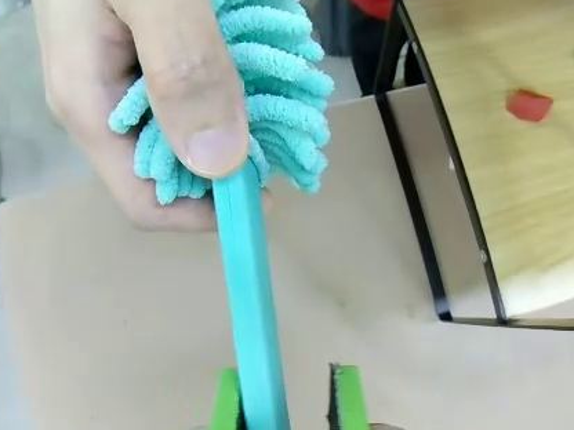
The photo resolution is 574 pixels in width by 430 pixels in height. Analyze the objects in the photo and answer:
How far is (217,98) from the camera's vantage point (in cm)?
11.1

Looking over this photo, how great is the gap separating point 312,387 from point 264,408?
11.65 inches

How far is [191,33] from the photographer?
108mm

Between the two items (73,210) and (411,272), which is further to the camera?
(73,210)

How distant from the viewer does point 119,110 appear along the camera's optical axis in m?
0.126

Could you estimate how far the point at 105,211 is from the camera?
1.457ft

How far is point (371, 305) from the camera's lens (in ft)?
1.334

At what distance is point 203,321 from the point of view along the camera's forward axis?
1.366 feet

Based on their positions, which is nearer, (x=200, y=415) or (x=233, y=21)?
(x=233, y=21)

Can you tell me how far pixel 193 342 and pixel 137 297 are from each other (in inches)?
2.59

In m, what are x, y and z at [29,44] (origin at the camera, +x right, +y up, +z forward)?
(-0.921, 0.633, 1.579)

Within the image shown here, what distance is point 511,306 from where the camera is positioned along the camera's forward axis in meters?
0.243

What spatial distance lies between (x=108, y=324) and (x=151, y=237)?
88 millimetres

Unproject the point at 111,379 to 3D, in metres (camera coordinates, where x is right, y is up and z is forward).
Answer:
(-0.158, -0.147, 0.414)

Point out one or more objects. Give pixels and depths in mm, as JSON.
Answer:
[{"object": "fluffy teal microfibre duster", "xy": [266, 37], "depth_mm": 138}]

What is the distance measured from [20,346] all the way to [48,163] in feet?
3.864

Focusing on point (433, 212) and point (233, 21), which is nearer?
point (233, 21)

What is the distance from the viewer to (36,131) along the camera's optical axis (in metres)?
1.490
